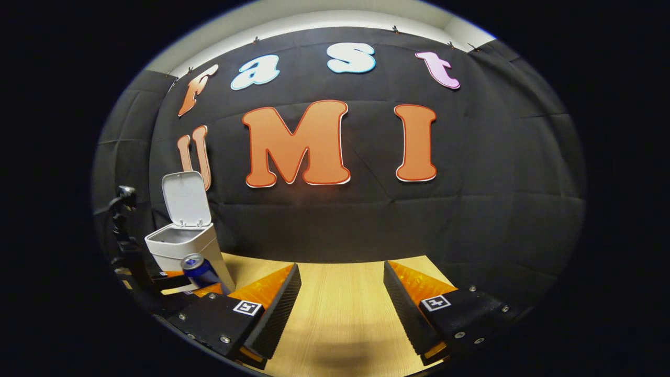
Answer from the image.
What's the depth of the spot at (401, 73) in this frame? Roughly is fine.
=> 0.44 m
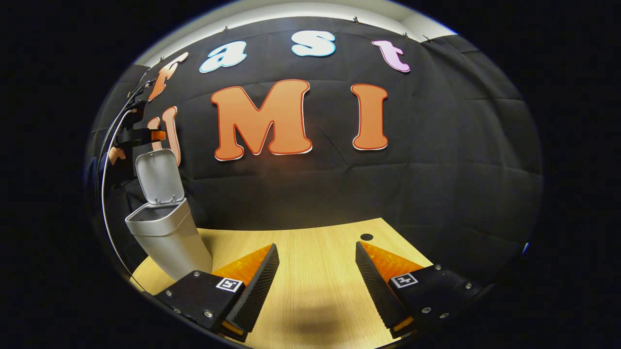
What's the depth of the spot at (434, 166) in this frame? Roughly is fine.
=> 0.61 m
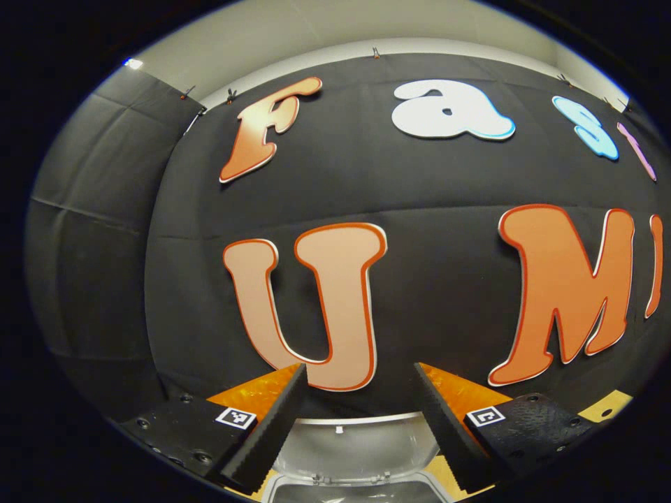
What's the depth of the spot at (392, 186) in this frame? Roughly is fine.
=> 0.35 m
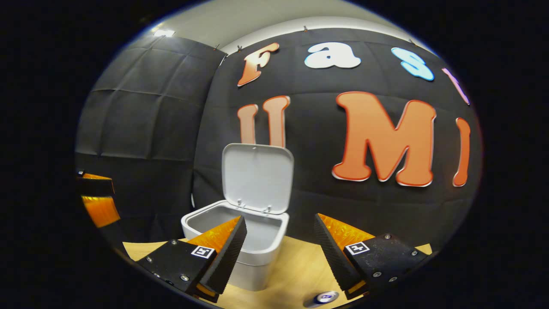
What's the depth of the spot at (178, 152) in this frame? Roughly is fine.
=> 0.62 m
